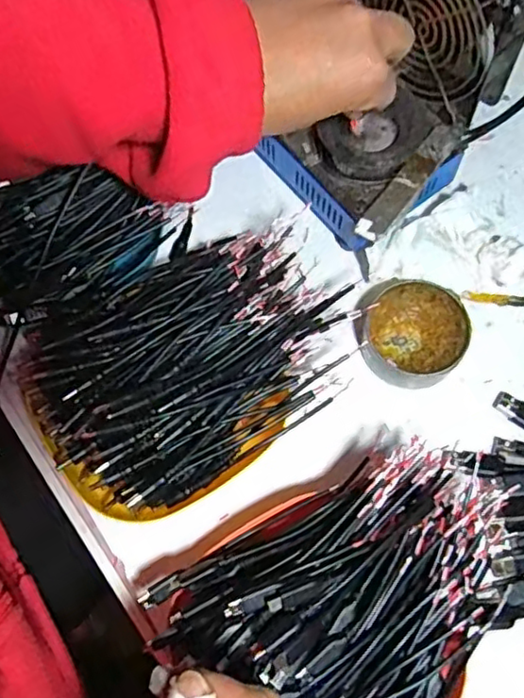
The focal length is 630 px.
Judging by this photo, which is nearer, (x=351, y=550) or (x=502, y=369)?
(x=351, y=550)

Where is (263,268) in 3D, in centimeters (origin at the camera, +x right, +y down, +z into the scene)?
(0.1, -4.7, 37.6)

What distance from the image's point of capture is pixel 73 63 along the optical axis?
283mm

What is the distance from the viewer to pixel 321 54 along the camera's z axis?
0.313m

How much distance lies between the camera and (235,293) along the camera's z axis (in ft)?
1.220

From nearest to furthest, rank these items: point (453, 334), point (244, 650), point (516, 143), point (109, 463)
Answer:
point (244, 650), point (109, 463), point (453, 334), point (516, 143)

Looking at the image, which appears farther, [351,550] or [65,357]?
[65,357]

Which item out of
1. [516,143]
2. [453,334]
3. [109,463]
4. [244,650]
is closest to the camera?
[244,650]

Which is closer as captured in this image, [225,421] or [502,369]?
[225,421]

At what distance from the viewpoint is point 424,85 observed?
464 millimetres

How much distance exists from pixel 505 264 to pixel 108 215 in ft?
0.843

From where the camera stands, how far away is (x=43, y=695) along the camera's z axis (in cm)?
32.0

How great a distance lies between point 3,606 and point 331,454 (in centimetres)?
20.5

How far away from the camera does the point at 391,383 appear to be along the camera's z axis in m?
0.400

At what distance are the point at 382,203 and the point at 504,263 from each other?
9.0 centimetres

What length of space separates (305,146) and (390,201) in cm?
6.7

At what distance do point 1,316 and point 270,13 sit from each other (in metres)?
0.232

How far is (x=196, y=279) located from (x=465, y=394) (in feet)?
0.603

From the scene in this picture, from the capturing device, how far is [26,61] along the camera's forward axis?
0.909ft

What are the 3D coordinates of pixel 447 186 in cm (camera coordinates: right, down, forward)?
(13.0, -11.3, 44.6)

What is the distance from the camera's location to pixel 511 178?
46.0cm

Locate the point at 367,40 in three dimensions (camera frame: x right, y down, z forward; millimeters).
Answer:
(52, -150, 317)

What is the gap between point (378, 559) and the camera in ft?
1.042
